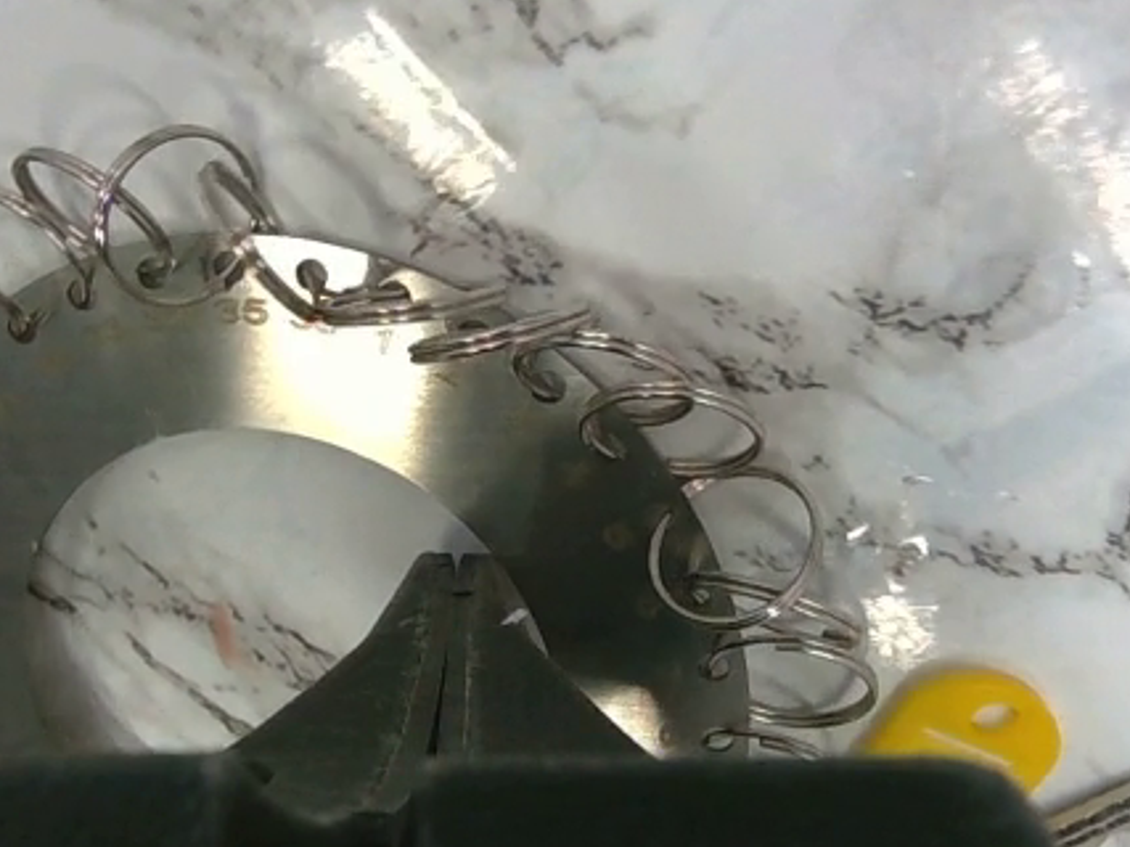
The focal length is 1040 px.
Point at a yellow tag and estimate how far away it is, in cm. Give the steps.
Location: (985, 715)
Endpoints: (892, 703), (1060, 741)
Size in pixels = sqrt((1060 - 892)^2 + (741 - 703)^2) = 172 px
Physical size: about 2.3 cm
Distance from the camera = focal length * physical size / size in pixels = 1040 * 2.3 / 172 = 13.9 cm
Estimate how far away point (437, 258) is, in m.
0.133
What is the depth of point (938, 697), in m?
0.142
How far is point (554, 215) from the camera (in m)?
0.127
